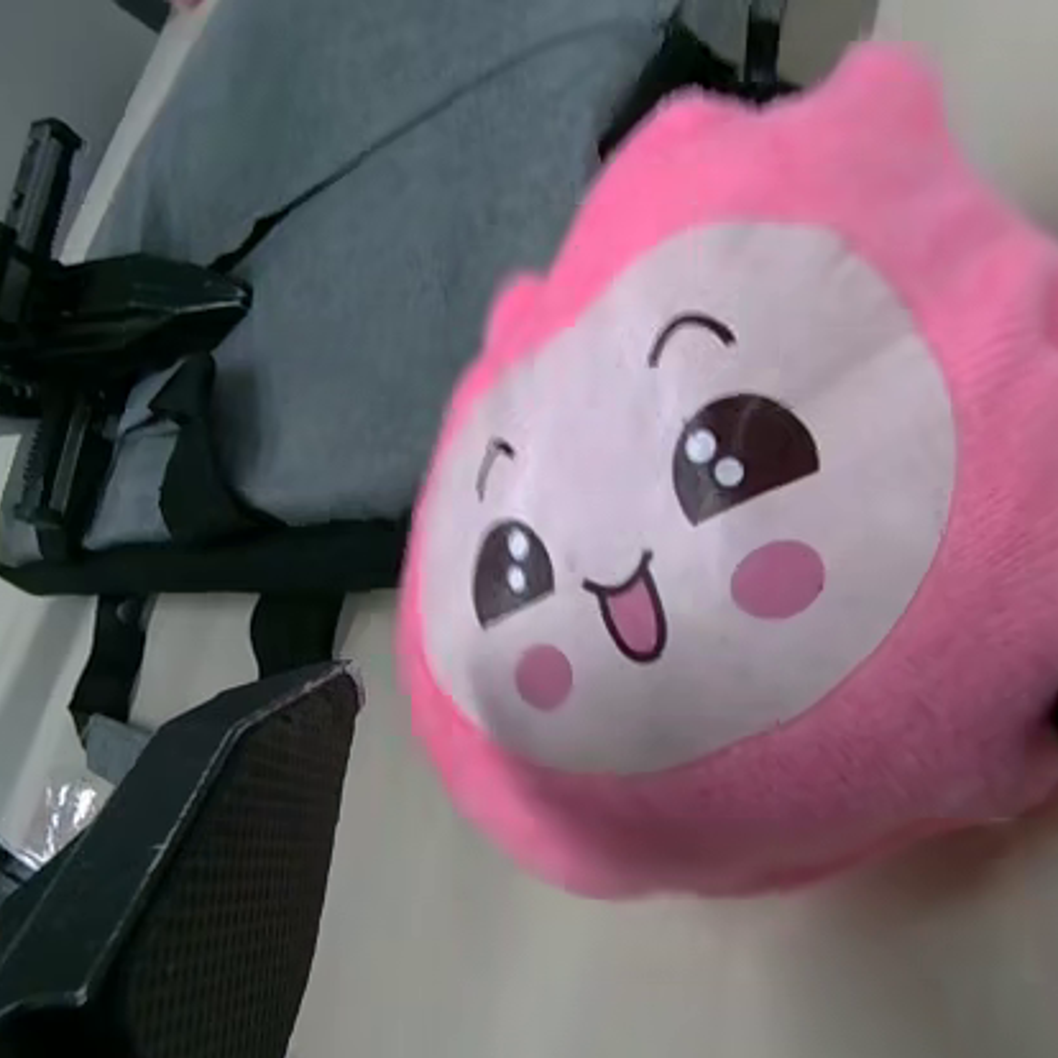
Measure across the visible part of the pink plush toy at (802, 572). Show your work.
Real size ≈ 7.9 cm
Edges: (553, 266), (1002, 817)
Size in the image = √((1002 − 553)² + (817 − 266)²) = 711 px
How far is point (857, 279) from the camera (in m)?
0.095
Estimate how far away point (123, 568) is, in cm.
32.2
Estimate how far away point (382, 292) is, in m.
0.219
